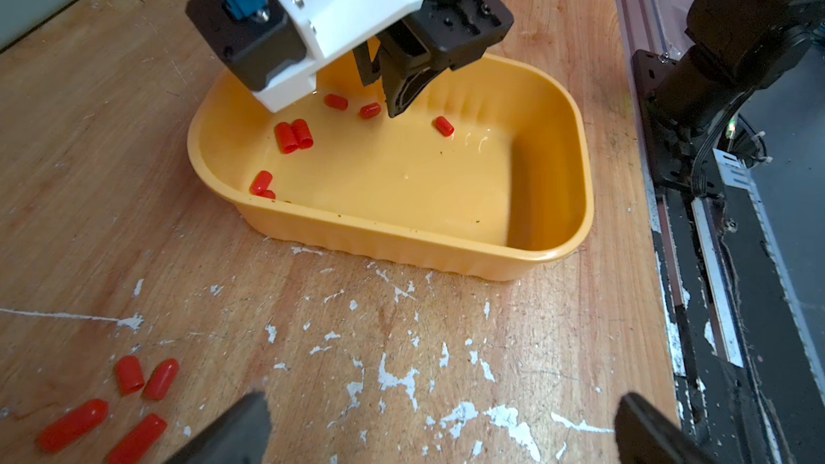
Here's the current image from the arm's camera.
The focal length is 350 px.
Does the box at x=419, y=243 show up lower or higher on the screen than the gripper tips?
higher
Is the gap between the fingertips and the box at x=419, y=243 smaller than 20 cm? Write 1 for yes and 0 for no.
1
